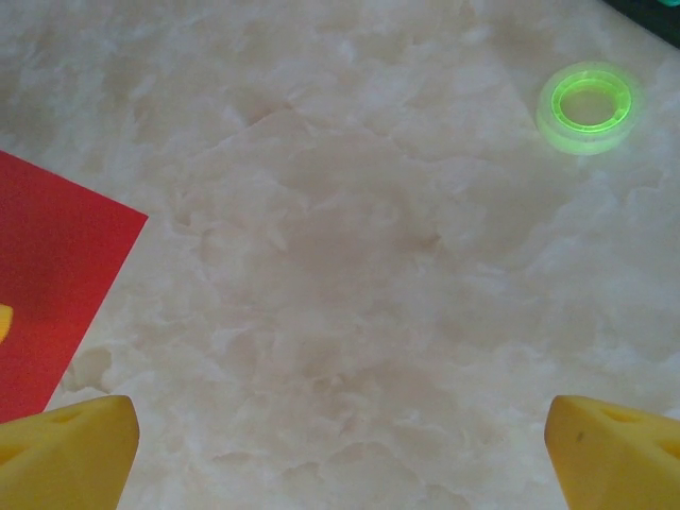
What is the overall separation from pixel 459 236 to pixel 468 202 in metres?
0.019

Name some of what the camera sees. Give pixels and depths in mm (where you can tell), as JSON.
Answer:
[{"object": "small green ring", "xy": [588, 104]}, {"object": "sheet", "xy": [43, 277], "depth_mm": 287}]

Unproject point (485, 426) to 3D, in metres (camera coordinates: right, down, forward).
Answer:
(0.065, 0.075, 0.187)

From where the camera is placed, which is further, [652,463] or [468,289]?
[468,289]

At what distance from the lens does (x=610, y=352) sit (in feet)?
0.595

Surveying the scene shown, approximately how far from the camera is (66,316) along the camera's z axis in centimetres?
27.2

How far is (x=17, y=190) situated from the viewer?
0.320 meters

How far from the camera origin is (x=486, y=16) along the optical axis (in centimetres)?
24.6

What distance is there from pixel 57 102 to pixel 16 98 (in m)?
0.051

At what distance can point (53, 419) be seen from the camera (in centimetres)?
7.8

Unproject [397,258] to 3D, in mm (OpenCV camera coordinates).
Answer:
(30, 0, 220)

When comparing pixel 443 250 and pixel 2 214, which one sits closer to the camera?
pixel 443 250

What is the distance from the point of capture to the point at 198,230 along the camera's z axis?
0.857 feet

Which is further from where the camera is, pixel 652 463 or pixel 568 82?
pixel 568 82

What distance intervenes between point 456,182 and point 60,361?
266 millimetres

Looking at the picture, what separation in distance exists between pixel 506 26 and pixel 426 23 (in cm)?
4.7

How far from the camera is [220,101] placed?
11.27 inches

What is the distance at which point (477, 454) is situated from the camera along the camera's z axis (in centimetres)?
18.5
